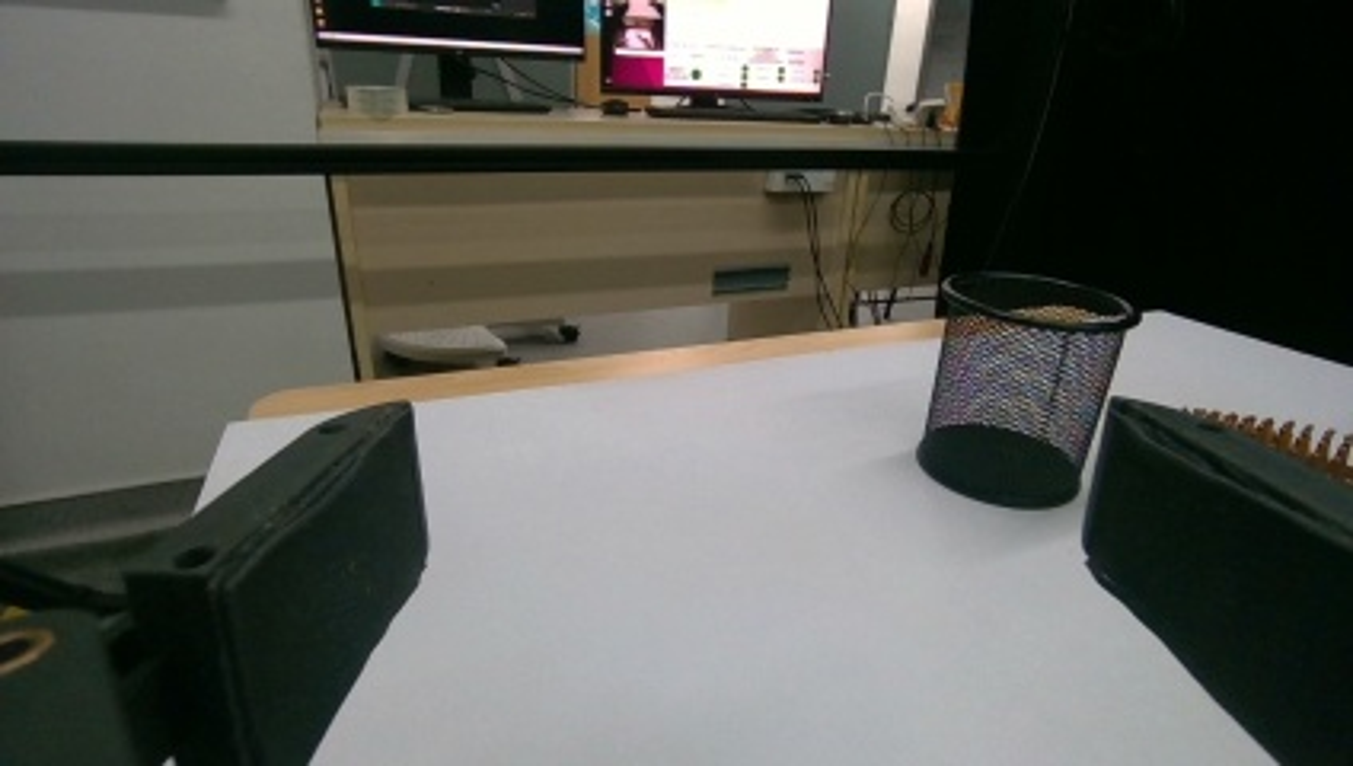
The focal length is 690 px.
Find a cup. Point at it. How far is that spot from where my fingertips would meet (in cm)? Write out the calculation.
Where the fingertips would meet: pixel (741, 422), depth ≈ 11.2 cm
Cup: pixel (1022, 387), depth ≈ 31.9 cm
Ahead = object depth - fingertip depth = 31.9 - 11.2 = 20.7 cm
Right of the fingertips ≈ 15.0 cm
Down from the fingertips ≈ -0.4 cm
Straight-line distance = sqrt(ahead^2 + right^2 + down^2) = sqrt(20.7^2 + 15.0^2 + (-0.4)^2) = 25.6 cm
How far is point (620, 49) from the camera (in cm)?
168.2
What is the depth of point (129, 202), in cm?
113.9
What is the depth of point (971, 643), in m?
0.252
